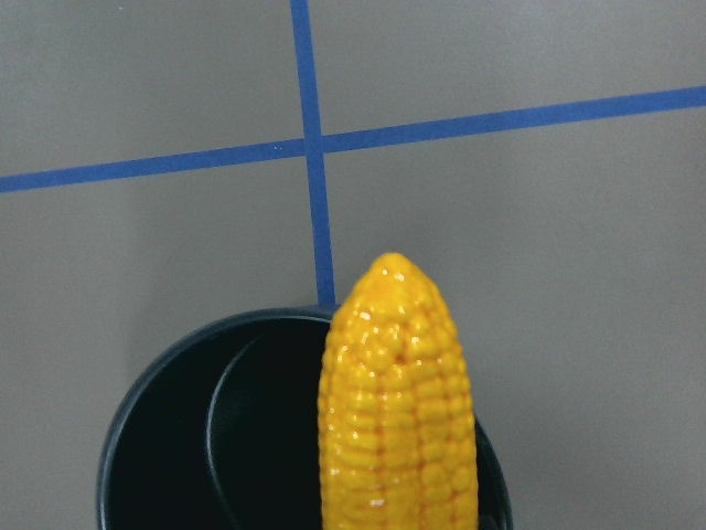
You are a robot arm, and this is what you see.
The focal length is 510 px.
Query: what is distance of the surface at (102, 165) to the camera
[cm] Return JSON.
Result: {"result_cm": 31.4}
Query: At what distance from the camera does the surface at (376, 382) appear? [cm] Return JSON.
Result: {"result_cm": 13.3}
Query: depth from camera for the surface at (551, 212)
[cm] Return JSON.
Result: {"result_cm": 27.1}
Query: Please report the distance between the lens and the surface at (287, 458). [cm] Return JSON.
Result: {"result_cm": 29.4}
Query: Need to know if the surface at (33, 60) is further from the camera than the surface at (431, 32). Return JSON.
Result: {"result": true}
Query: How far back from the lens is the surface at (696, 263)? [cm] Return JSON.
Result: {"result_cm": 25.9}
